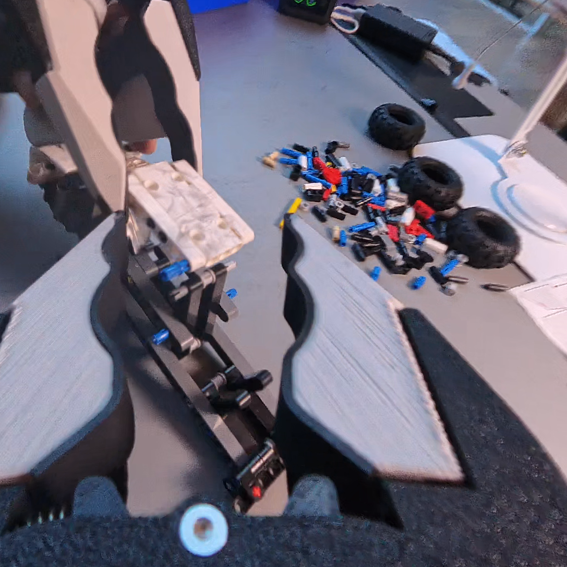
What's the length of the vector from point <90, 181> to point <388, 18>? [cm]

The distance separating point <90, 181> and point <388, 18> is roughly 61 centimetres.

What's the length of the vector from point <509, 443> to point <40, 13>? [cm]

The distance separating point <509, 443> and point <40, 13> is roughly 19 centimetres.

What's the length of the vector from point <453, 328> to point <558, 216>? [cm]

The distance separating point <453, 328> and point <558, 216> is roughly 21 centimetres.

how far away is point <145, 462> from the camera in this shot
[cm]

From the lens, point <145, 462> is about 20 centimetres away.

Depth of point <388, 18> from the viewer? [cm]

From the viewpoint of this photo, point <388, 18> is 62 centimetres away.

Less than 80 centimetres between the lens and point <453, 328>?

Yep

